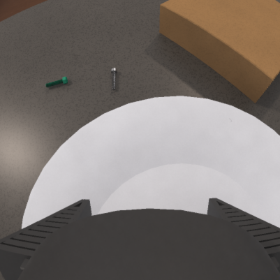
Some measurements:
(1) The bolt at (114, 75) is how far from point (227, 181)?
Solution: 12.9 centimeters
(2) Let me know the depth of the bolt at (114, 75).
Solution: 18.7 centimeters
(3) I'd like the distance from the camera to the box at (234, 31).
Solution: 15.8 centimeters
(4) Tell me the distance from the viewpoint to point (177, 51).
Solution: 19.9 centimeters
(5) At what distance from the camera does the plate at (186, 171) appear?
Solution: 15.3 centimeters
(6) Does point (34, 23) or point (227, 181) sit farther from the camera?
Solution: point (34, 23)
